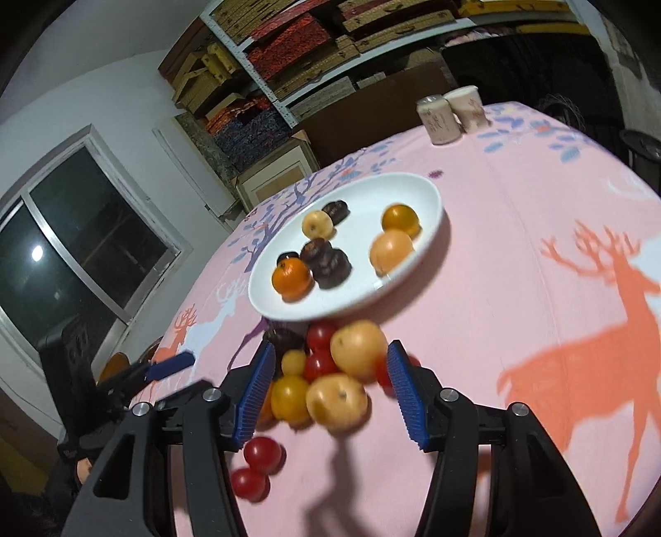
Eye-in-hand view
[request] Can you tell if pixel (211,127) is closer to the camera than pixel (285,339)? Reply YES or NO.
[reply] NO
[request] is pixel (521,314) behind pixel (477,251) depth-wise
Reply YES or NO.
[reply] NO
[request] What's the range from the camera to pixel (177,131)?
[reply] Roughly 126.1 centimetres
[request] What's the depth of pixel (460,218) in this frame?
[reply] Roughly 24.3 centimetres
